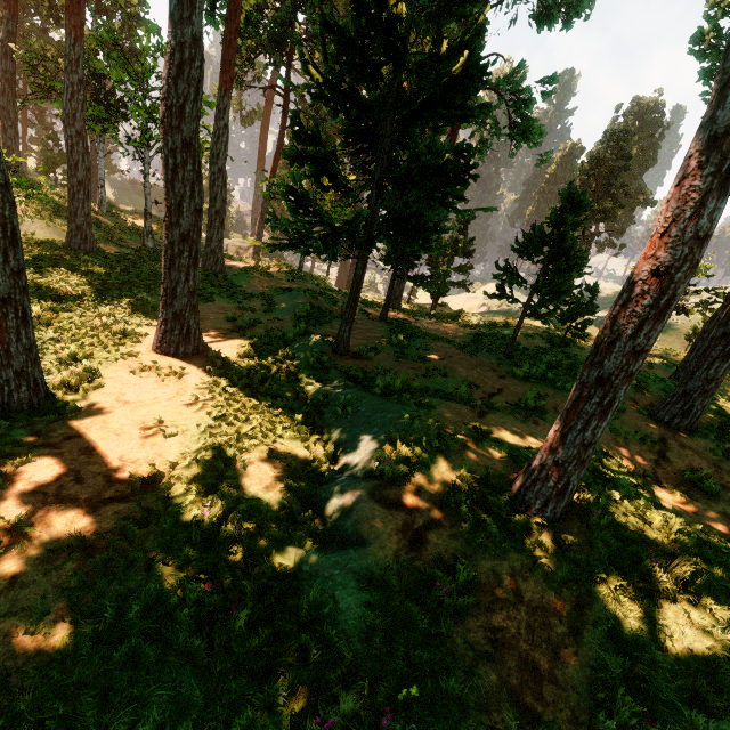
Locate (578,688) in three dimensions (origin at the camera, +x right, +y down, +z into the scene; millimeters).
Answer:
(2325, 3516, 3969)

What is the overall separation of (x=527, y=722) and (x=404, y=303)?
3507 cm

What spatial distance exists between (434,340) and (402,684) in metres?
13.3

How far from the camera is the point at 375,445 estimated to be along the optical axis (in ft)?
23.6

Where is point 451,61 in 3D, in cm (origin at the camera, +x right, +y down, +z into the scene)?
(200, -705, 846)

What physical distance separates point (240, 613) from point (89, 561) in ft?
6.73

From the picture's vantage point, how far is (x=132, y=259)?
65.4 feet

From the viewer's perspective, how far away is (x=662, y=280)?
431cm

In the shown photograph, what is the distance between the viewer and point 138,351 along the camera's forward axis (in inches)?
410

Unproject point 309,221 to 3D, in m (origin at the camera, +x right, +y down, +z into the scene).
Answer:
(-1.33, -3.45, 8.80)

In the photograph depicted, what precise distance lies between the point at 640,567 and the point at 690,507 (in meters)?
3.49

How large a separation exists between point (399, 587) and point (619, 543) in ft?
11.4

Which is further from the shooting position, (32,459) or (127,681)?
(32,459)

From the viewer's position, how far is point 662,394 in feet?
39.8

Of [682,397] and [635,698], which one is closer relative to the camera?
[635,698]

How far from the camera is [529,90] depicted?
20406mm

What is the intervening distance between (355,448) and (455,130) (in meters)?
21.1

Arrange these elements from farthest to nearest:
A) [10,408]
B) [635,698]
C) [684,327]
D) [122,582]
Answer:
[684,327] > [10,408] > [122,582] > [635,698]

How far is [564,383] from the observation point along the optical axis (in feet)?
39.5

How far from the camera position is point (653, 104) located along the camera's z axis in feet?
185

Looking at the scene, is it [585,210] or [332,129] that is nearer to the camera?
[585,210]

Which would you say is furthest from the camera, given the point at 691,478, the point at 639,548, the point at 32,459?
the point at 691,478

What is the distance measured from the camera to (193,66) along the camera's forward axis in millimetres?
8289
